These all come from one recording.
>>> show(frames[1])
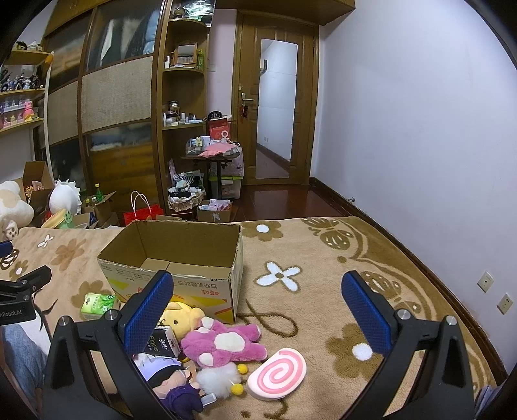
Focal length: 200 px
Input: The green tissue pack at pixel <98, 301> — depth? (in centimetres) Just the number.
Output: 25.6
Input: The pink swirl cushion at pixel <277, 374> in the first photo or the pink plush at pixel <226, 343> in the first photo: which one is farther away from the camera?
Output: pink plush
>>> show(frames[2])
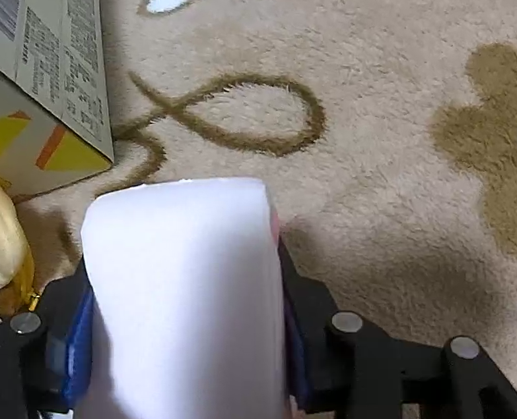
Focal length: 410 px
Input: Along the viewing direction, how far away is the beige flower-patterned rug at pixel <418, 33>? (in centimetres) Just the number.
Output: 18.6
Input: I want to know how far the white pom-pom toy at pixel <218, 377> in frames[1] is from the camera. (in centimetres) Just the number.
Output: 17.9
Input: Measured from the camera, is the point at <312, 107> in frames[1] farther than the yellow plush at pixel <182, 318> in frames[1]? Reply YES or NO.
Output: YES
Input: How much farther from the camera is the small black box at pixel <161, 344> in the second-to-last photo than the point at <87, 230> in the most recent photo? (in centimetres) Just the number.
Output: 11.2
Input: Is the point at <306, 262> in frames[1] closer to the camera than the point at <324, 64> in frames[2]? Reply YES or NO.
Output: NO
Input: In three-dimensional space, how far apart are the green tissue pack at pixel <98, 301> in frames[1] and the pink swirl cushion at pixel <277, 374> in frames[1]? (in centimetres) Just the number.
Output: 33.4
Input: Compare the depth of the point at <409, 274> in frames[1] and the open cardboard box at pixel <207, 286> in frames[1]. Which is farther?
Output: point at <409, 274> in frames[1]
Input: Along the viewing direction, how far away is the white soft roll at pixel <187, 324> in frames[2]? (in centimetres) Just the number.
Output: 8.5
